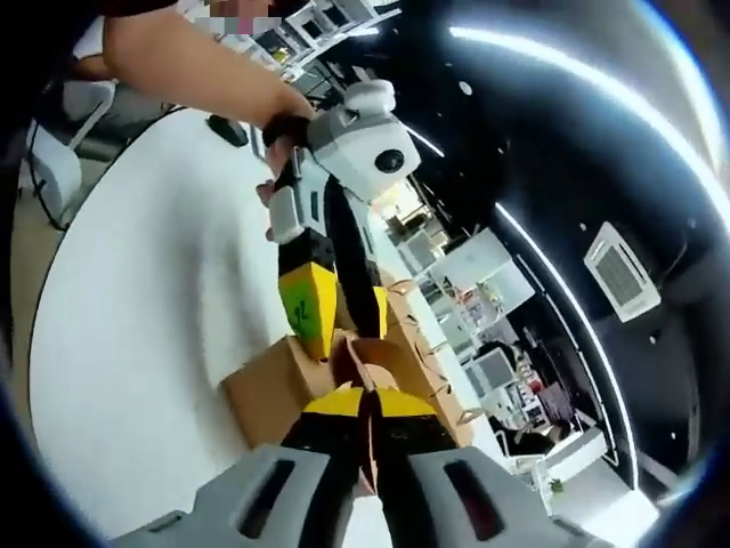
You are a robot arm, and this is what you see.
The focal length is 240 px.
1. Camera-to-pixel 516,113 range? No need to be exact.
1.8 meters
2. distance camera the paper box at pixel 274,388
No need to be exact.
0.1 meters
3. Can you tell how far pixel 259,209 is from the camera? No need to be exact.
0.3 meters
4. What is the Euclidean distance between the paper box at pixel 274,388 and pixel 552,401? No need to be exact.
3.4 meters
